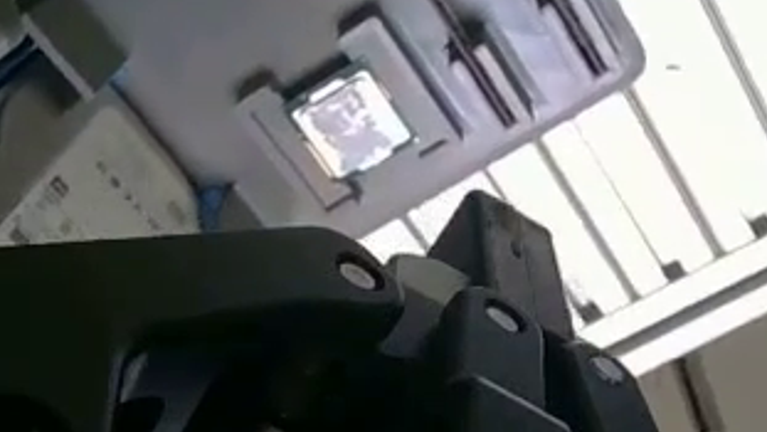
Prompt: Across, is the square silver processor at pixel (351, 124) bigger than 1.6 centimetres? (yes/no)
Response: yes

